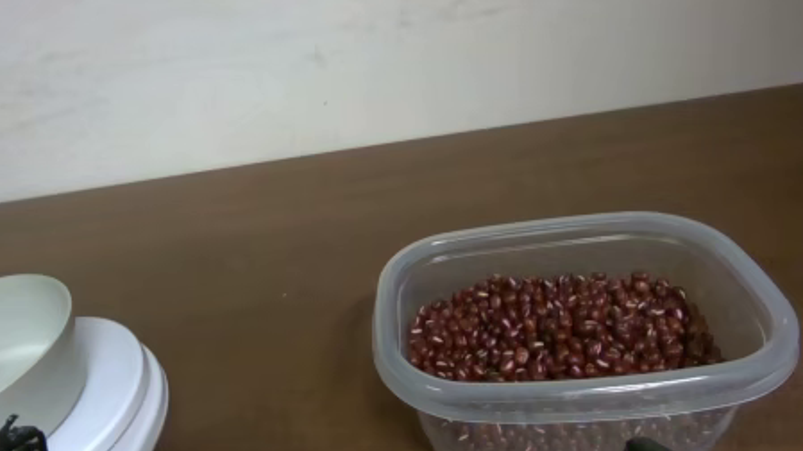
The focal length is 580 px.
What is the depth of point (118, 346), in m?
0.332
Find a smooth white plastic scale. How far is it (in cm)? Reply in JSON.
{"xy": [102, 441], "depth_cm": 27.7}
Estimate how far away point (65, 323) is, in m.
0.281
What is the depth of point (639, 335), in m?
0.253
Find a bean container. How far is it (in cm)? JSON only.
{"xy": [548, 428], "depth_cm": 22.0}
